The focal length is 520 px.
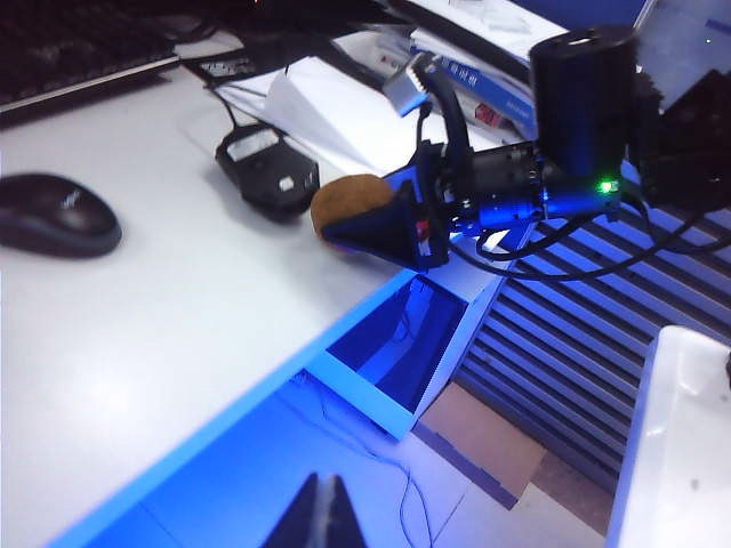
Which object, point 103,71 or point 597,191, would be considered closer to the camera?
point 597,191

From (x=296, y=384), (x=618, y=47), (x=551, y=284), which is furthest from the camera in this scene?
(x=296, y=384)

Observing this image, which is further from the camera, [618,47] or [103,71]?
[103,71]

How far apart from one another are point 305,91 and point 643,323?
2.599 feet

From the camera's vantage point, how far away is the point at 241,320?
1.156 feet

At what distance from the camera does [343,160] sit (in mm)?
561

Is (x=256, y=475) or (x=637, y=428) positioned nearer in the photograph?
(x=637, y=428)

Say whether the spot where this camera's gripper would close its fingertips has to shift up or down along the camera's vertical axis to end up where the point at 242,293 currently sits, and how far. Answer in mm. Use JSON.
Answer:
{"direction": "up", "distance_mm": 25}

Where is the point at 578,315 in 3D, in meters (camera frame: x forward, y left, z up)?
(1.110, -0.434, -0.086)

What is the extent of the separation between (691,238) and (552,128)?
729 millimetres

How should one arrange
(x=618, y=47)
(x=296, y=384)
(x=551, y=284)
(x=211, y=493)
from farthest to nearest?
1. (x=296, y=384)
2. (x=551, y=284)
3. (x=211, y=493)
4. (x=618, y=47)

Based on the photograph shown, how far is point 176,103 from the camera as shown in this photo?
1.859ft

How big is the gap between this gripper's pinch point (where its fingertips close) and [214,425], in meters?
0.22

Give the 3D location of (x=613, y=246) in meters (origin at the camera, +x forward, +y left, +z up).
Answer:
(1.003, -0.460, 0.057)

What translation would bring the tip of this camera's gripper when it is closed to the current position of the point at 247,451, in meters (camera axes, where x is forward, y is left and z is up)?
(1.013, 0.263, -0.338)

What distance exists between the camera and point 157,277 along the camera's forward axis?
14.28 inches

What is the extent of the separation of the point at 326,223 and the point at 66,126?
0.28 meters

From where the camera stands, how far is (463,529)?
1.09 metres

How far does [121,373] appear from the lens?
0.978 feet

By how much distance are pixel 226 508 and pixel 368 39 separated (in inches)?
35.07

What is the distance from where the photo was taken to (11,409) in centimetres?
26.6

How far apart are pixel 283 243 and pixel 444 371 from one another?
82.4 cm

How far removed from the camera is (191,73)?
633 millimetres

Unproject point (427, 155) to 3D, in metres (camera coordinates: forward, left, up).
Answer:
(0.373, -0.038, 0.086)

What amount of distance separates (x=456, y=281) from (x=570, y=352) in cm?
39.2

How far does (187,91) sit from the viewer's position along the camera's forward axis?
0.60 metres

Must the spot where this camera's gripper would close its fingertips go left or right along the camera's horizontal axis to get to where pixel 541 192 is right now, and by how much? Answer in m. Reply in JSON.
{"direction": "right", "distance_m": 0.123}
